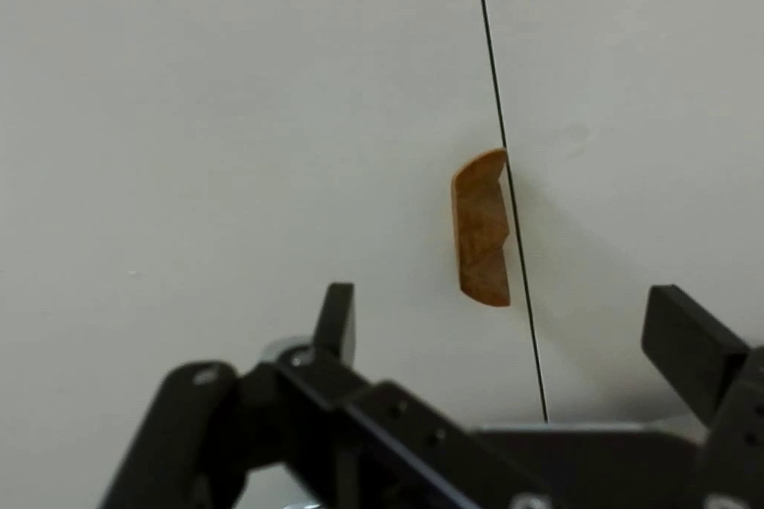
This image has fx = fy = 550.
[INFO] the notched brown block @ (479, 212) len: 6.6 cm.
[INFO] required jaw opening for the notched brown block @ (479, 212): 2.4 cm.
